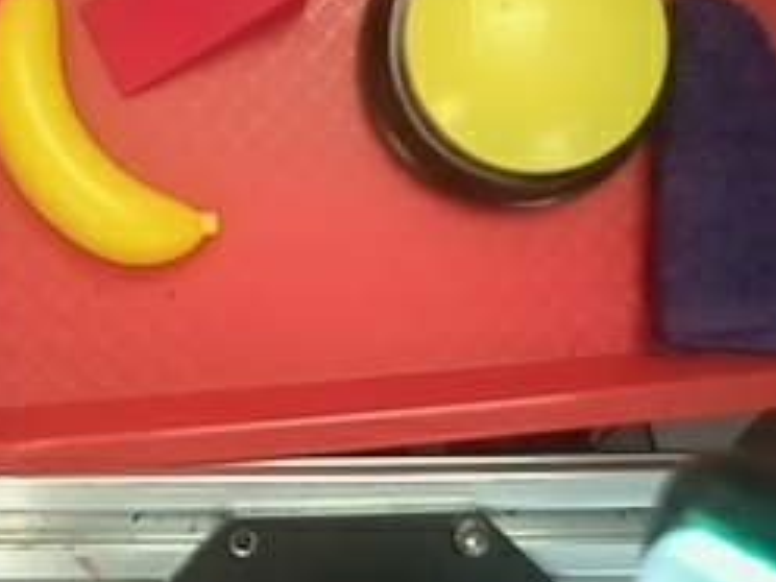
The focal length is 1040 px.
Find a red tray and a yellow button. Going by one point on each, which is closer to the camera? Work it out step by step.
Red tray: at (261, 336), depth ≈ 30.8 cm
Yellow button: at (530, 45), depth ≈ 27.9 cm
Compare the depths: 27.9 < 30.8
Closer: yellow button
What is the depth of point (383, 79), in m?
0.295
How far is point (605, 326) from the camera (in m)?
0.312
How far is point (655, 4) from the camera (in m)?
0.283
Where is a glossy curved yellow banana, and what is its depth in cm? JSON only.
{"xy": [73, 129], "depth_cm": 28.8}
